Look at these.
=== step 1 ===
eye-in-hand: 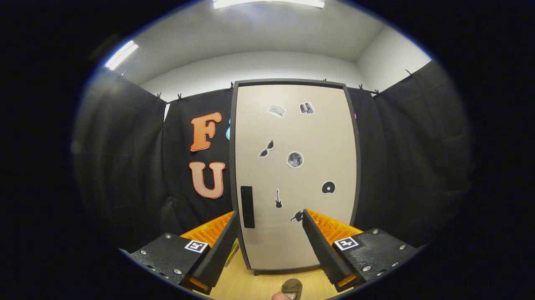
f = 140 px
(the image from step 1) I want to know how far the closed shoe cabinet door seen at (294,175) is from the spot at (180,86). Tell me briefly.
Approximately 158.8 centimeters.
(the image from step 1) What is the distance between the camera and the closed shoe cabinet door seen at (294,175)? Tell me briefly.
Somewhere near 35.9 centimeters.
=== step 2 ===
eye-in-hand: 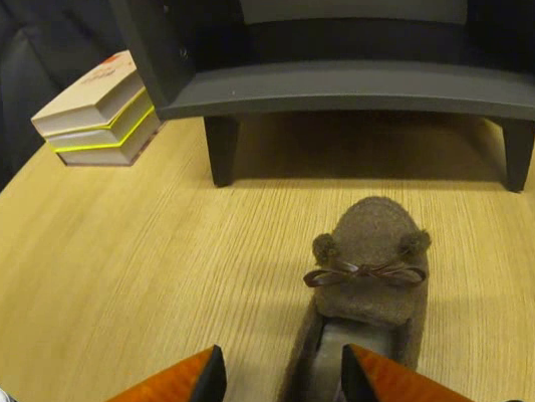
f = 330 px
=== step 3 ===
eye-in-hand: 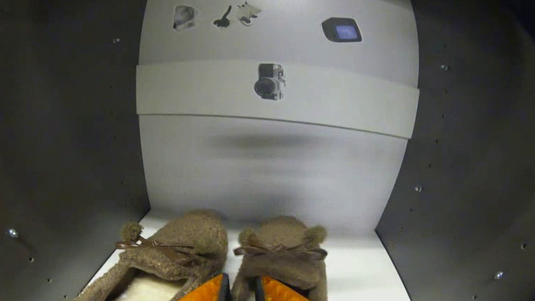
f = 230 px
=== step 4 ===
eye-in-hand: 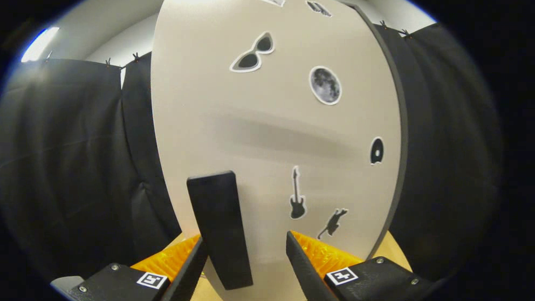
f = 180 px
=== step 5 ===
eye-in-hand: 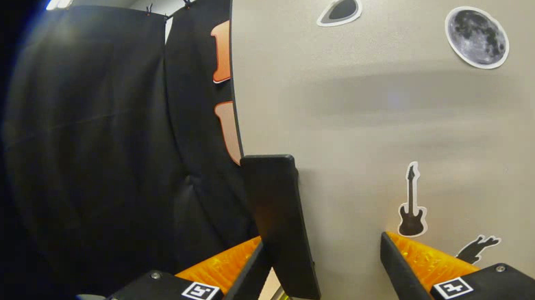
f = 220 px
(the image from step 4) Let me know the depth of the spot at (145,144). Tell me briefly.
Depth: 83.9 centimeters.
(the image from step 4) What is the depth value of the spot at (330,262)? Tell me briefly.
Roughly 8.7 centimeters.
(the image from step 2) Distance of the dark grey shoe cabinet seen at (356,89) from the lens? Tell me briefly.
Roughly 20.6 centimeters.
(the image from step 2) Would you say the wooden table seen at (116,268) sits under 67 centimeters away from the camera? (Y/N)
Y
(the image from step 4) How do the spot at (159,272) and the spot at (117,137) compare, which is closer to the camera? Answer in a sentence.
It looks like the spot at (159,272) is nearer.
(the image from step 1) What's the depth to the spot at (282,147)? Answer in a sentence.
The camera is 36.6 centimeters from the spot at (282,147).
